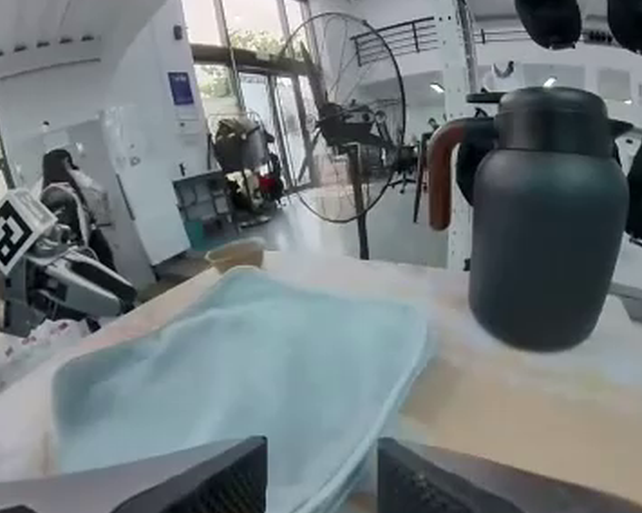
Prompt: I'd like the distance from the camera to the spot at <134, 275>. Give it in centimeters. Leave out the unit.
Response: 248.7

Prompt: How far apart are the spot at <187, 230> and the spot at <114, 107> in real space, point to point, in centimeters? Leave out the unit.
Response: 155.7

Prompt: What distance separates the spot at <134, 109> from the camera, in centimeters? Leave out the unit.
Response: 255.0

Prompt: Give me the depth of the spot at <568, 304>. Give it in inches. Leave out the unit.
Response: 6.7

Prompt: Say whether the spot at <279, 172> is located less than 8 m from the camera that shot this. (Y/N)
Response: Y

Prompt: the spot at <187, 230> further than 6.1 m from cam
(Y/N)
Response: N

